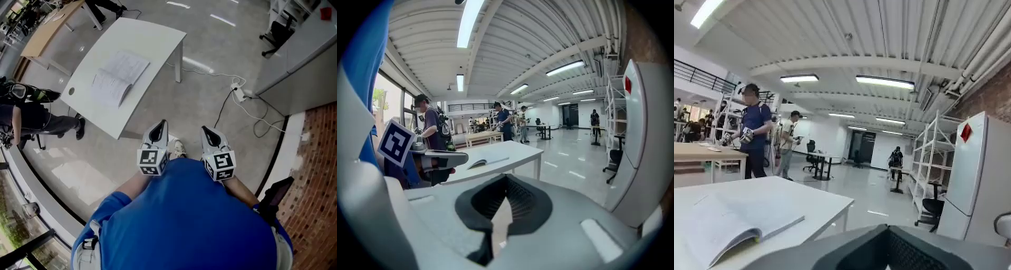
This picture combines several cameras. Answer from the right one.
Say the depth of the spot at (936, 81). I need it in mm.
Its depth is about 2582mm.
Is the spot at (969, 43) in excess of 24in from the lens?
yes
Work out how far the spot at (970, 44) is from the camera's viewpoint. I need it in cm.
It's about 130.2cm away.
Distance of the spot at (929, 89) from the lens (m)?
Roughly 2.614m.
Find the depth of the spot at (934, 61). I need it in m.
2.032m from the camera.
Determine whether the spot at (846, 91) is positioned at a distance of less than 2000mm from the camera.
no
